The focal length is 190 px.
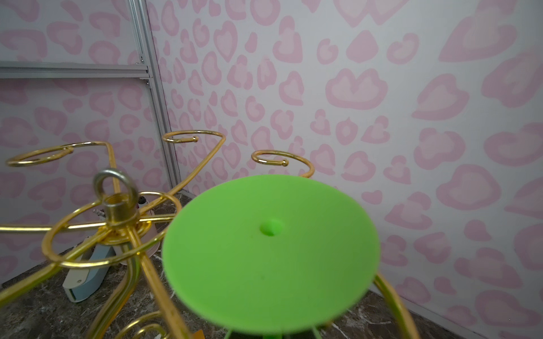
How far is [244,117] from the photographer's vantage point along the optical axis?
1.599 feet

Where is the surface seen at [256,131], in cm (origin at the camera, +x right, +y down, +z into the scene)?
(-3.5, -9.2, 48.2)

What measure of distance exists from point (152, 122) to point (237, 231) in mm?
716

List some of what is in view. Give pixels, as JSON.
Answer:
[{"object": "wine glass rack", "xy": [120, 210]}, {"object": "green wine glass", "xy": [270, 252]}]

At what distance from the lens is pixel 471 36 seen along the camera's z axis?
0.813 feet

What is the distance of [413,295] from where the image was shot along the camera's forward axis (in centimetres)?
39.7

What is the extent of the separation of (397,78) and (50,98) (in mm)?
737

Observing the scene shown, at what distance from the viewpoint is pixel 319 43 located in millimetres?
345

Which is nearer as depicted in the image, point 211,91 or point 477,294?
point 477,294

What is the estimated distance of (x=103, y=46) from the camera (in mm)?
503

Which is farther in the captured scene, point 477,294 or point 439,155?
point 477,294

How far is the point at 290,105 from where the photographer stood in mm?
411

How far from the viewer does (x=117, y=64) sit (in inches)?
20.98

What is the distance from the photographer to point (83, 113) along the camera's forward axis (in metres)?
0.503

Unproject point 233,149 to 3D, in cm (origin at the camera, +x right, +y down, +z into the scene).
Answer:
(-10.3, -5.6, 54.4)

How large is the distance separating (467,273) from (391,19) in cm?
41.9

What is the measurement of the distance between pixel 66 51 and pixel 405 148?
0.763m

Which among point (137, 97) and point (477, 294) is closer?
point (477, 294)
